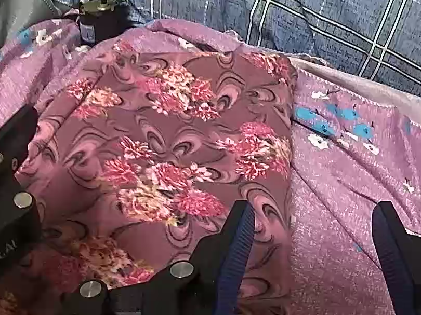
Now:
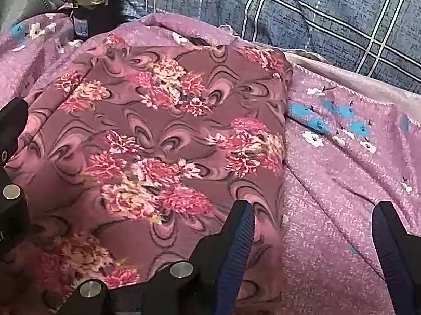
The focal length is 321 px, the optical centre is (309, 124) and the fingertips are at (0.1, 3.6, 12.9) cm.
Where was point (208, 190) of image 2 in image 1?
[220, 193]
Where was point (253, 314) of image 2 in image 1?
[265, 309]
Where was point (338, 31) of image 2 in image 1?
[341, 36]
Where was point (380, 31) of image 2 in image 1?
[382, 35]
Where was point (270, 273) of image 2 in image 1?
[278, 271]
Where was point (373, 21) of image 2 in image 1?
[376, 26]
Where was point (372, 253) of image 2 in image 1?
[375, 252]
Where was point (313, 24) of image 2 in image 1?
[316, 29]
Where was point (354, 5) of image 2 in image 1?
[356, 11]
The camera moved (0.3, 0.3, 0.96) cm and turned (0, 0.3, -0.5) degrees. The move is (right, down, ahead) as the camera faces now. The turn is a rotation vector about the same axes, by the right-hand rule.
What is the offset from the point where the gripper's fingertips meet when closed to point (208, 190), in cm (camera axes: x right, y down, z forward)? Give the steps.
In image 1: (220, 193)
Lens distortion: small
Without the rotation = (220, 193) rotated by (0, -0.3, 0.5) degrees = (218, 192)
Shift in x = 218 - 208 = 10 px
Pixels from centre = 218 - 309 = -91 px
Depth = (focal length * move right - pixels from centre * move ahead) / shift = (321 * 0.3 - (-91) * 0.96) / 10 = (96.3 - (-87.36)) / 10 = 183.66 / 10 = 18.4 cm
Right of the camera ≈ -6.1 cm
Down from the camera ≈ 4.0 cm
Offset = (right, down, depth) - fingertips = (-6.1, 4.0, 18.4) - (0.1, 3.6, 12.9) = (-6.2, 0.4, 5.5) cm
If I closed now, would that point be between the fingertips? no
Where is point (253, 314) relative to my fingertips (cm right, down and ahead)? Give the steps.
In image 1: (265, 309)
Lens distortion: too large to triangulate
Estimated depth ≈ 13.9 cm
Right of the camera ≈ -2.8 cm
Down from the camera ≈ 9.5 cm
Offset = (right, down, depth) - fingertips = (-2.8, 9.5, 13.9) - (0.1, 3.6, 12.9) = (-2.9, 5.9, 1.0) cm
If I closed now, would that point be between the fingertips? no
